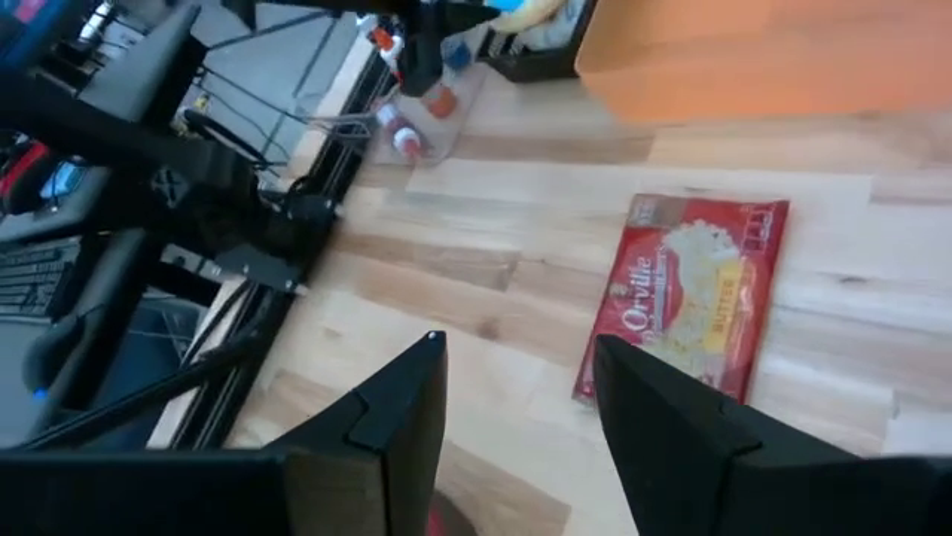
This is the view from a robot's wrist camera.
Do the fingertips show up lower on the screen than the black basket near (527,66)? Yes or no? Yes.
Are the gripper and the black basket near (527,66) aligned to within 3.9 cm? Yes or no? no
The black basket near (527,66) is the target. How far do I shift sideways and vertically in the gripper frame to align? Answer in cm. Go 3.9 cm right and 7.7 cm up.
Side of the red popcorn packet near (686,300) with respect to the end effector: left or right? From what I can see, right.
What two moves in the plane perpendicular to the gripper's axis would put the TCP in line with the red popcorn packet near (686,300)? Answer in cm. Move 12.9 cm right and 7.5 cm down.
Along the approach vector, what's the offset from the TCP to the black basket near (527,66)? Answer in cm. 42.4 cm in the pointing direction.
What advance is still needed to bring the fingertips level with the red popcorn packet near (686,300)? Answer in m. About 0.198 m along the axis.
